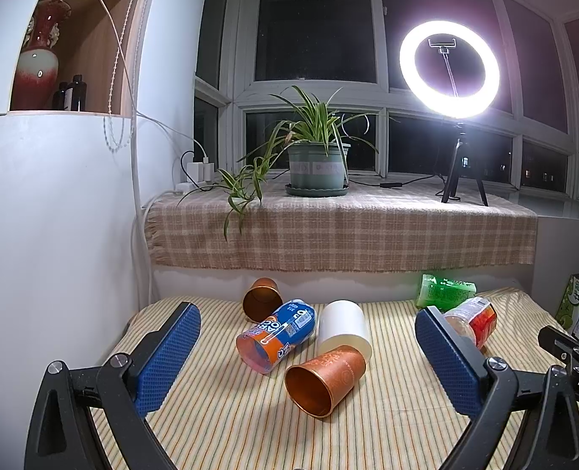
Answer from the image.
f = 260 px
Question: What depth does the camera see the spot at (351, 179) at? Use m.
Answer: 1.091 metres

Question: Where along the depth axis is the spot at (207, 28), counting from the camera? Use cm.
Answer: 87.2 centimetres

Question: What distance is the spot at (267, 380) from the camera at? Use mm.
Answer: 308 millimetres

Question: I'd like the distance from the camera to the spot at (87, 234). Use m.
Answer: 0.346 metres

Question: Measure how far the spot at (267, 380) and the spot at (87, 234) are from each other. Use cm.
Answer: 37.2 centimetres

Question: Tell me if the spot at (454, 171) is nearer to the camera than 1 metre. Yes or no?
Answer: yes

